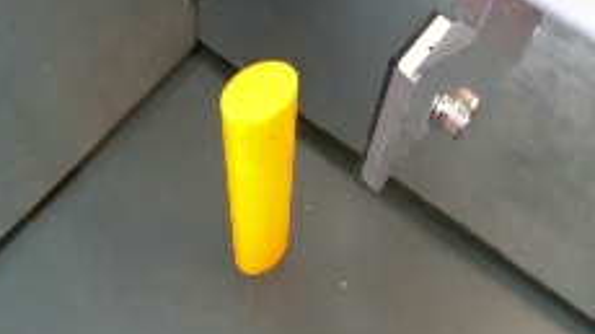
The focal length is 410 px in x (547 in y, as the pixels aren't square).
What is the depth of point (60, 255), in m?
0.24
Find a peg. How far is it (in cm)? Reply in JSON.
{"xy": [259, 169], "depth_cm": 17.6}
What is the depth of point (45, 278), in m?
0.24
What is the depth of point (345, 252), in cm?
24.2
